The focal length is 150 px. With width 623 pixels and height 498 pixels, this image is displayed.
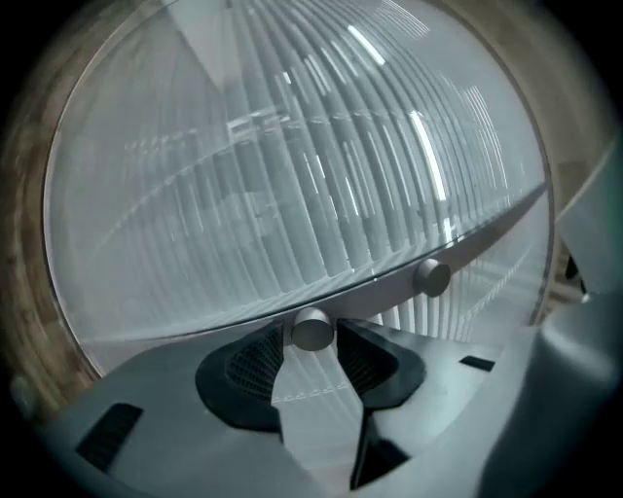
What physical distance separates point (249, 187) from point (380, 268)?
0.128 meters

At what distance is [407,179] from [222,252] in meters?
0.191

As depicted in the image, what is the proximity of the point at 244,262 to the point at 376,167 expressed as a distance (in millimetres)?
148

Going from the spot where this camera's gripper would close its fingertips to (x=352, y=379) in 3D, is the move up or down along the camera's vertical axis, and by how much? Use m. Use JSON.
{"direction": "down", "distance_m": 0.026}

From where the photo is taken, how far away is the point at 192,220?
0.357 ft

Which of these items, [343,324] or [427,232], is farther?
[427,232]

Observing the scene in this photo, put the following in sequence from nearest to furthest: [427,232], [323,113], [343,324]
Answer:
[343,324]
[323,113]
[427,232]

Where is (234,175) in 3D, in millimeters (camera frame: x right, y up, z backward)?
(-66, 62, -109)

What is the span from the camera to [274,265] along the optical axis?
12.5 cm

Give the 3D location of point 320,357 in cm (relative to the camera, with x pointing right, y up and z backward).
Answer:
(1.1, -13.4, -15.6)

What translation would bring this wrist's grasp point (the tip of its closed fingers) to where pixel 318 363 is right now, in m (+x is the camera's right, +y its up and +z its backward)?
(0.001, -0.091, -0.048)

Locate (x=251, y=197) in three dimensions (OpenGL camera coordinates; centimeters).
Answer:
(-5.0, 4.3, -11.4)

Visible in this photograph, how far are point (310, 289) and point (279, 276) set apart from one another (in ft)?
0.095

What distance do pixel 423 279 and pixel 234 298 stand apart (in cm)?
16.1

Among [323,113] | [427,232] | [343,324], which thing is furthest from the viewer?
[427,232]

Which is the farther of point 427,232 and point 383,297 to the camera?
point 427,232

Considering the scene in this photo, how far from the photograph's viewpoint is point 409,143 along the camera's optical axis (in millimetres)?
117

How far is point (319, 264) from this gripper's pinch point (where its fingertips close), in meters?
0.044

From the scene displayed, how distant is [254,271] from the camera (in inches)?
4.86

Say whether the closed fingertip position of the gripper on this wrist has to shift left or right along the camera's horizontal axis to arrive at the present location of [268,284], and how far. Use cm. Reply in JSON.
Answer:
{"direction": "left", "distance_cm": 4.7}

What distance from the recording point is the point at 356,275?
119 millimetres

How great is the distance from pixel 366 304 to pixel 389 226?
0.079 metres

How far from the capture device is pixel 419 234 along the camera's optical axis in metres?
0.136

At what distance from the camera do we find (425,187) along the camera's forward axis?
5.11 inches

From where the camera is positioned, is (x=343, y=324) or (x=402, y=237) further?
(x=402, y=237)

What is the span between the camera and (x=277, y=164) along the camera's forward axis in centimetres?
11.2

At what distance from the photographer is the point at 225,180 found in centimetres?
10.8
